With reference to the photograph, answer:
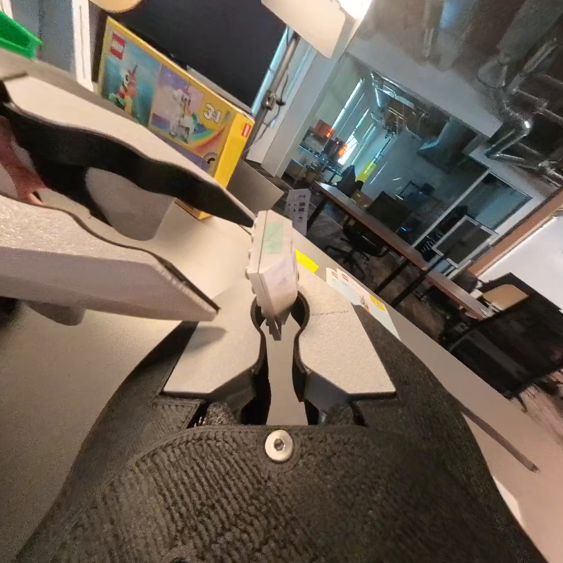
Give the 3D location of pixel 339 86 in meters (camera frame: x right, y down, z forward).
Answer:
(1.174, -3.912, 4.742)

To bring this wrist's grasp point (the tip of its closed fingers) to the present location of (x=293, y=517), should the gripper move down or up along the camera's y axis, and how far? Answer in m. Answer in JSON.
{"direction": "down", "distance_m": 0.054}

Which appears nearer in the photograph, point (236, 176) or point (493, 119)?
point (236, 176)

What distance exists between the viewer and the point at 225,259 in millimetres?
295

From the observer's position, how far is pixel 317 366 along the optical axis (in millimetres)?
71

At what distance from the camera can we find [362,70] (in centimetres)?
455.4

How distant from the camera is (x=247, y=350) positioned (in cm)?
7.7

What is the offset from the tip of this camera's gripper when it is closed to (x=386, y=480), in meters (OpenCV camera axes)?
(0.020, 0.051, -0.108)

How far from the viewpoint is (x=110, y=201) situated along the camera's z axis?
117 millimetres

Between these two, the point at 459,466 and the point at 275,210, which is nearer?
the point at 459,466

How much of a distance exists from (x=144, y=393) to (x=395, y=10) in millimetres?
5633

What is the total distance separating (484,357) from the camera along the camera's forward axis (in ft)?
5.264

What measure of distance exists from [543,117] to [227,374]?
5607mm

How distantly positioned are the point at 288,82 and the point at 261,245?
548.2 centimetres

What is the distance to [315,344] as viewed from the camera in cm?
7.9

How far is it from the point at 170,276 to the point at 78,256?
0.072ft

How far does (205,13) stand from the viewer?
1.282 m

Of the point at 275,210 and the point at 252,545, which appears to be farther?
the point at 275,210

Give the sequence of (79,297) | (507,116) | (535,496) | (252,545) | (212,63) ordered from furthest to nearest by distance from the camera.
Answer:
(507,116) > (212,63) > (535,496) > (79,297) > (252,545)

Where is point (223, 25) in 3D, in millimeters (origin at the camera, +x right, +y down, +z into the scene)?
(-338, -1504, 1387)

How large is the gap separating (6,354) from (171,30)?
5.892 ft

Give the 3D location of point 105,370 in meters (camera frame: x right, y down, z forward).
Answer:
(-0.103, 0.052, 0.139)

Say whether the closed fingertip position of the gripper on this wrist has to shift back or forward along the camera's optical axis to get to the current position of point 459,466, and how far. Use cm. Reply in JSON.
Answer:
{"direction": "back", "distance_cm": 10.3}

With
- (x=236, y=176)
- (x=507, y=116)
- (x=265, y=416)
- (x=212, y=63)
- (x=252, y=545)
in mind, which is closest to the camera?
(x=252, y=545)

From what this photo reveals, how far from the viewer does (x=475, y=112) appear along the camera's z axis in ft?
11.813

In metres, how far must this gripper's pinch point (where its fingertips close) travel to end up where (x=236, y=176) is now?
0.412

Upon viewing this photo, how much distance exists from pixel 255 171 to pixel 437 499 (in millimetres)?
539
